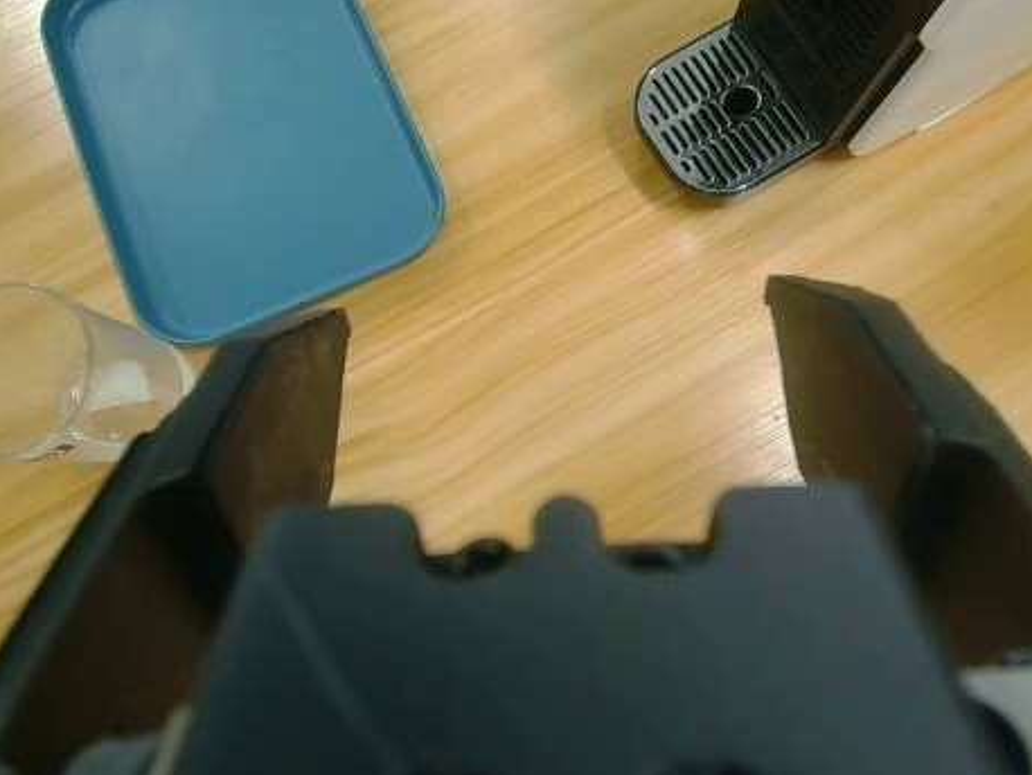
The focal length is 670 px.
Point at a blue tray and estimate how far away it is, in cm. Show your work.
Pixel: (251, 149)
Endpoints: (90, 184), (385, 64)
Apparent size = sqrt((385 - 90)^2 + (184 - 64)^2) = 318 px
Actual size ≈ 17.2 cm
Distance = focal length * actual size / apparent size = 670 * 17.2 / 318 = 36.2 cm
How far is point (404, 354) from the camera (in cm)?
34.7
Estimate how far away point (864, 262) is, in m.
0.354
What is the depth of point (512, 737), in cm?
4.3
